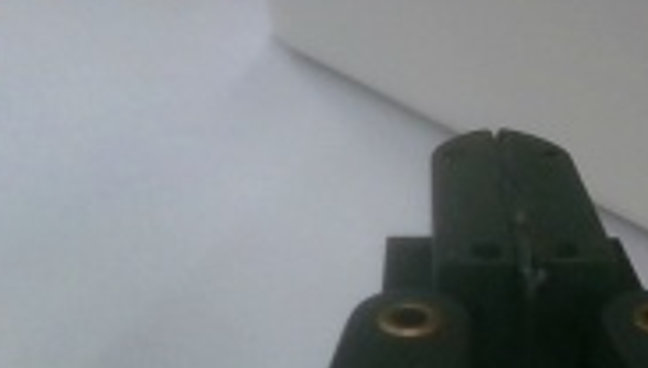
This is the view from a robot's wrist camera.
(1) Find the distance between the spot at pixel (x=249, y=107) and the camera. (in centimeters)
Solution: 24.3 centimeters
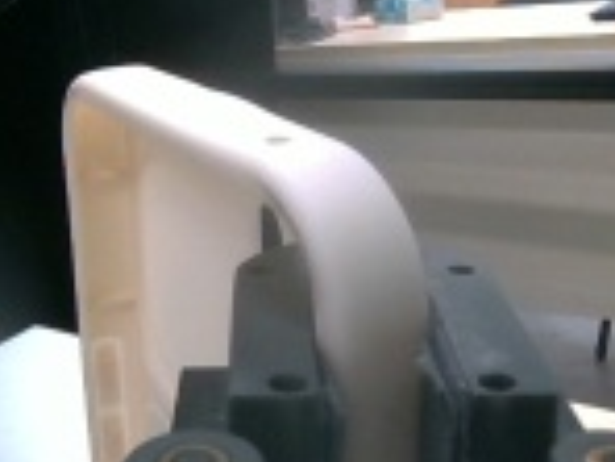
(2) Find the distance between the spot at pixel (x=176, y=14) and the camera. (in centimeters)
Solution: 149.4 centimeters
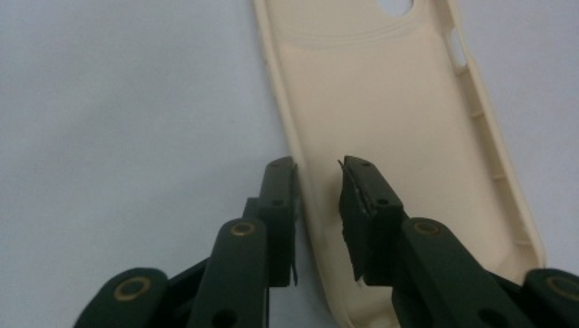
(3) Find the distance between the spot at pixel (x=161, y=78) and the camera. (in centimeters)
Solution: 10.8 centimeters
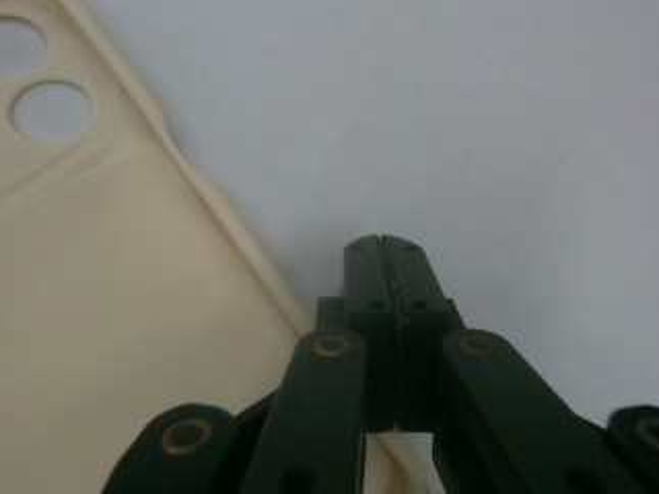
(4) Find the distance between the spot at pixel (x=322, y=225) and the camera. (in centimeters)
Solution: 11.4 centimeters
